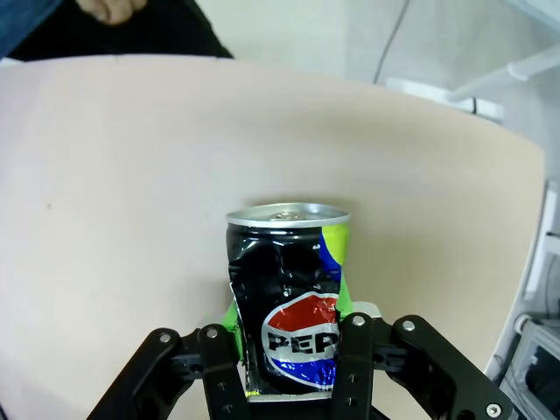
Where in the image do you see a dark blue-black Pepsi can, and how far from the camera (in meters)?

(287, 297), 0.115 m

